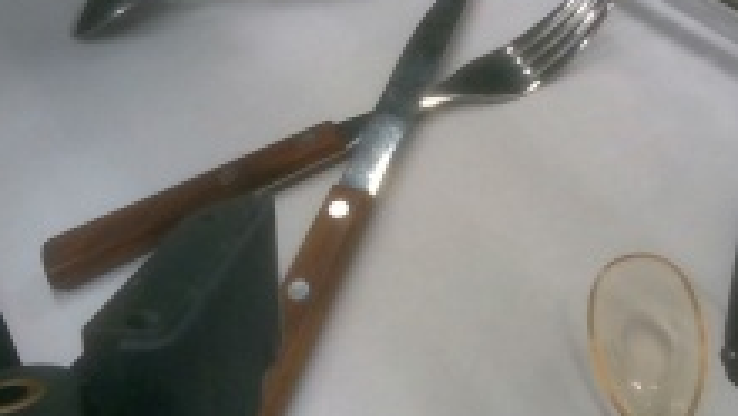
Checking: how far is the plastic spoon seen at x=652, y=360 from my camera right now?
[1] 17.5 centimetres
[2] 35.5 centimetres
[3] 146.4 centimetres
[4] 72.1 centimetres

[1]

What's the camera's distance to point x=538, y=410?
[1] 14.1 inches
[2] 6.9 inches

[2]

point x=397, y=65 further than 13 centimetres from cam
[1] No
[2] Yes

[2]

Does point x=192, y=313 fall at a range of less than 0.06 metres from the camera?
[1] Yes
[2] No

[2]

